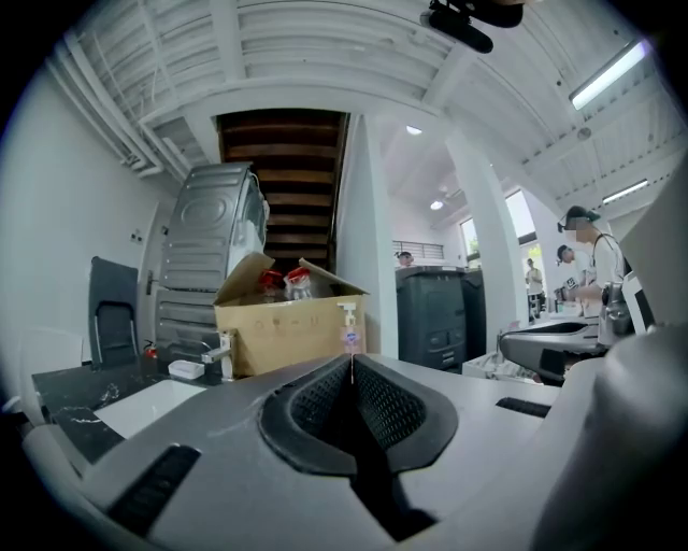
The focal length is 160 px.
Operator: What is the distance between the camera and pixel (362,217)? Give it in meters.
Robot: Maybe 1.146 meters.
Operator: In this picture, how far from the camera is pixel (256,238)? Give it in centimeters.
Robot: 103.4 centimeters, roughly.
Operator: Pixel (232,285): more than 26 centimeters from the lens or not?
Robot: yes
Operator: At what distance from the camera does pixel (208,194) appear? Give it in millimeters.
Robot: I'd estimate 760 millimeters.
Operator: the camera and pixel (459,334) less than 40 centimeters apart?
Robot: no
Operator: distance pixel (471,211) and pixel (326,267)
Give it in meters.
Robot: Around 1.998 meters, point to point.
